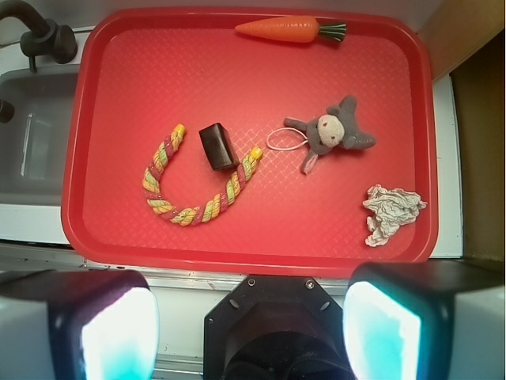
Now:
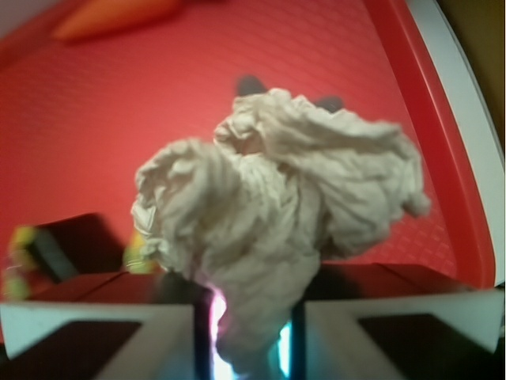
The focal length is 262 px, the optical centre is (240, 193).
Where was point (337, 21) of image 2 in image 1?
[392, 82]
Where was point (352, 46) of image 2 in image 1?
[395, 98]
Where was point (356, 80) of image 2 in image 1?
[392, 117]
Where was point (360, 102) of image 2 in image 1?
[390, 129]
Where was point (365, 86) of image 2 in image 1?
[395, 122]
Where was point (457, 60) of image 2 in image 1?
[452, 125]
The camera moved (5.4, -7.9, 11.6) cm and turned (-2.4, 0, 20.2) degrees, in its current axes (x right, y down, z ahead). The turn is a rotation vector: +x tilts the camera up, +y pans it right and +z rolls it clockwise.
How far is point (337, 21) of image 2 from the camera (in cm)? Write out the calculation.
Same point in image 1: (392, 82)
Lens distortion: too large to triangulate
Estimated depth ≈ 16.6 cm
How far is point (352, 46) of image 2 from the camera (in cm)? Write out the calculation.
Same point in image 1: (395, 98)
Lens distortion: too large to triangulate
Estimated depth ≈ 16.6 cm
